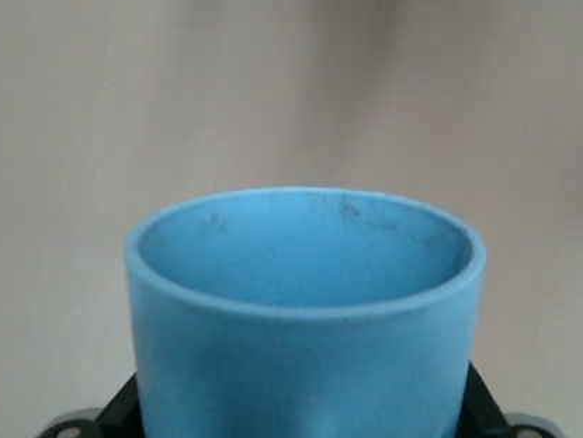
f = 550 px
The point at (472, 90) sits 0.42 m from the camera.
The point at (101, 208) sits 0.45 m from the camera.
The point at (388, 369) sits 0.10 m from the camera.
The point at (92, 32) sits 0.41 m from the camera.
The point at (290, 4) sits 0.40 m from the camera.
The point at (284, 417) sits 0.10 m from the camera.
